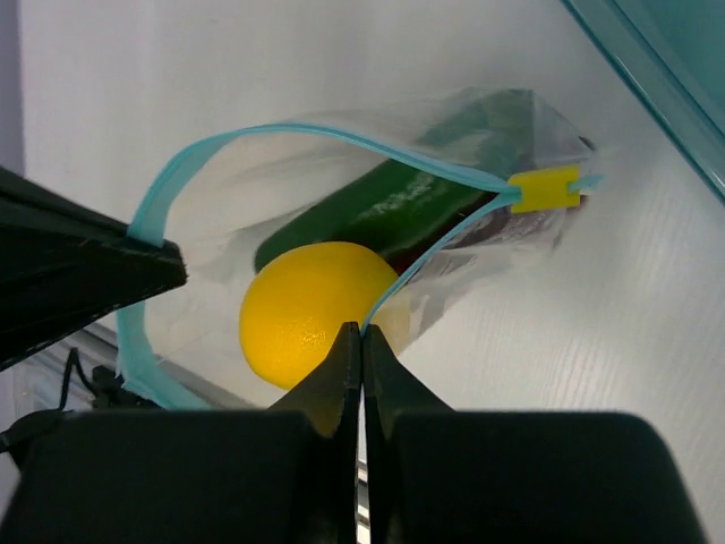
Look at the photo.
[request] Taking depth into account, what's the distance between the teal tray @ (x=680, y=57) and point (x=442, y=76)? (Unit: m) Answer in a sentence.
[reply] Measured point to point, the teal tray @ (x=680, y=57) and point (x=442, y=76) are 0.135 m apart.
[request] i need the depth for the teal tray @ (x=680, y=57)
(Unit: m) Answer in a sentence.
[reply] The range from the camera to the teal tray @ (x=680, y=57) is 0.239 m.
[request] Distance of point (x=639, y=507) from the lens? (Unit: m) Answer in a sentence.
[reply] The depth of point (x=639, y=507) is 0.030 m.
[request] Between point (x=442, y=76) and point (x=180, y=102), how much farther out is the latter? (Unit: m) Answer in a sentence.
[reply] The depth of point (x=180, y=102) minus the depth of point (x=442, y=76) comes out to 0.119 m.
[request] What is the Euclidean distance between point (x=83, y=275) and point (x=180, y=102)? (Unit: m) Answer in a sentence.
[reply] Point (x=83, y=275) and point (x=180, y=102) are 0.328 m apart.
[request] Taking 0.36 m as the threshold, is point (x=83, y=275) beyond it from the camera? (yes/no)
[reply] no
